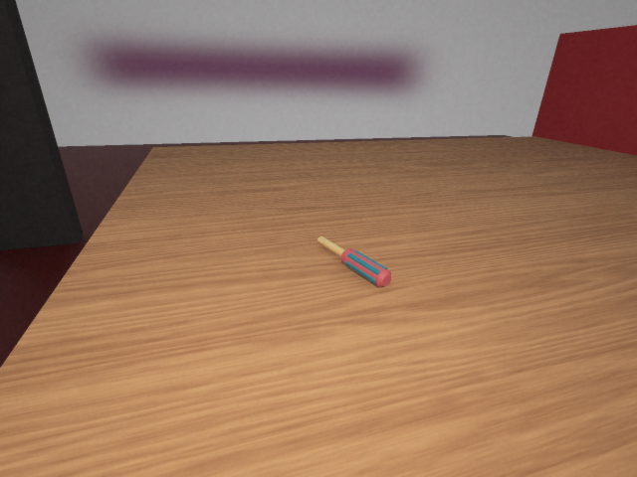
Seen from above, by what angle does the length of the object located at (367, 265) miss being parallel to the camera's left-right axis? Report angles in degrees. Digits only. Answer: 55
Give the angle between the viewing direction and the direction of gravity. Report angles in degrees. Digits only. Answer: 65
